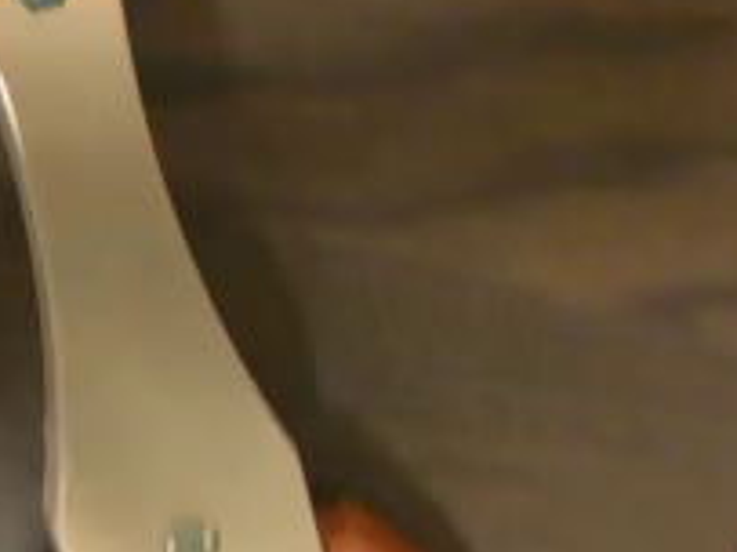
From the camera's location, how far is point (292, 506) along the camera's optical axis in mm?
161

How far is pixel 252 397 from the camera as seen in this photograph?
0.516ft

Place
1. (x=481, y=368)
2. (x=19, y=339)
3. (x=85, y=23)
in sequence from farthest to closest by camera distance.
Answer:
(x=481, y=368), (x=19, y=339), (x=85, y=23)

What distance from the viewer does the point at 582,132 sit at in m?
0.20

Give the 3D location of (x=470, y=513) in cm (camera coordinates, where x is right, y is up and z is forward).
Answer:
(1.4, -3.7, 19.6)

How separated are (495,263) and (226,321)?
0.145ft

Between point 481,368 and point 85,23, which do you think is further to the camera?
point 481,368

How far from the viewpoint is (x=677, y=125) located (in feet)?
0.68

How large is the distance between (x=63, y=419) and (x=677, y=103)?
0.379ft

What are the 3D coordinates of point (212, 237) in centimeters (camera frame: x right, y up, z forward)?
(-2.4, 0.6, 18.2)

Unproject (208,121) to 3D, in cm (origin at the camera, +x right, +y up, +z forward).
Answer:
(-2.5, 2.4, 18.2)

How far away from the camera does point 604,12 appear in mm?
204

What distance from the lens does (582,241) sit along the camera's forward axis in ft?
0.66

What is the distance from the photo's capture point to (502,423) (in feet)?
0.65

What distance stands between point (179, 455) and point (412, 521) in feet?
0.17

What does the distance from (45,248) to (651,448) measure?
10.7 cm

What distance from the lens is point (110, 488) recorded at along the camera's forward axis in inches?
5.95

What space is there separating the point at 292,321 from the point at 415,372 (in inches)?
0.83

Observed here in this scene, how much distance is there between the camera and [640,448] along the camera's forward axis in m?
0.20

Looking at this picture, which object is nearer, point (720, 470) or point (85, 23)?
point (85, 23)

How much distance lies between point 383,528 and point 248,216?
0.05 metres

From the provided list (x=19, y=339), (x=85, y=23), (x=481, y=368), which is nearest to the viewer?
(x=85, y=23)
